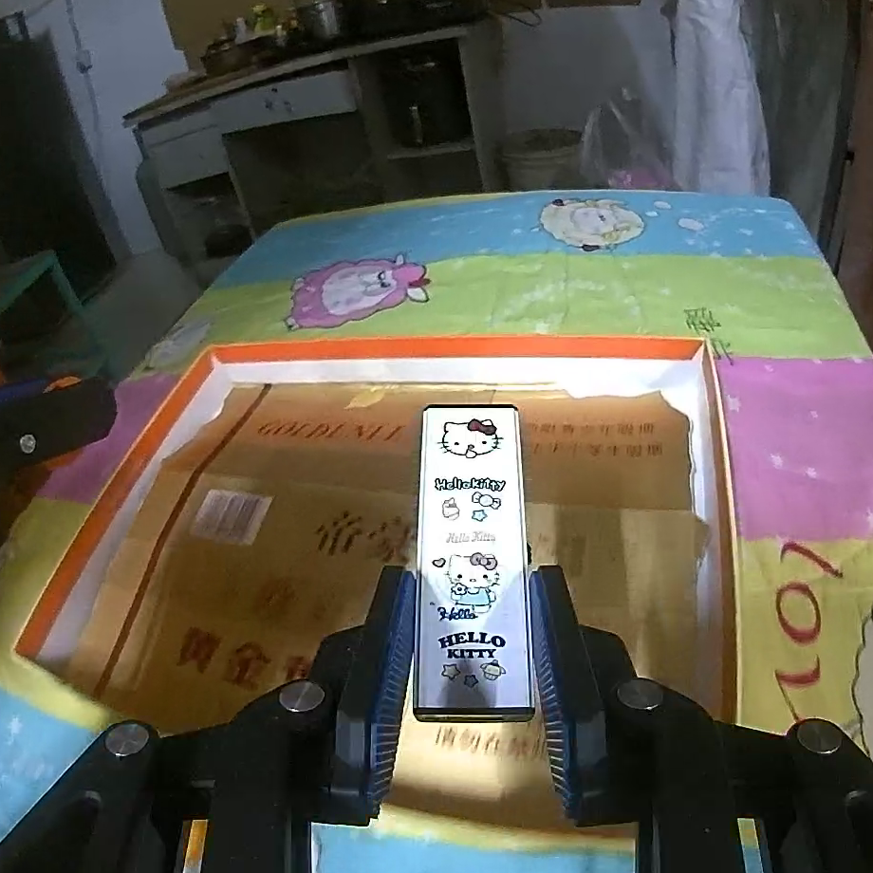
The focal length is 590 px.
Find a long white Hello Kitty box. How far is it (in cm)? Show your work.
Location: (471, 551)
Endpoints: (415, 564), (529, 564)
Span in the image = 529 - 415 = 114 px
Real span: about 2.5 cm
Depth = focal length * real span / span in the image = 590 * 2.5 / 114 = 12.9 cm
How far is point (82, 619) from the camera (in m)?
0.239
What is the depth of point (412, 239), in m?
0.494
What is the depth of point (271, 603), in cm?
23.7
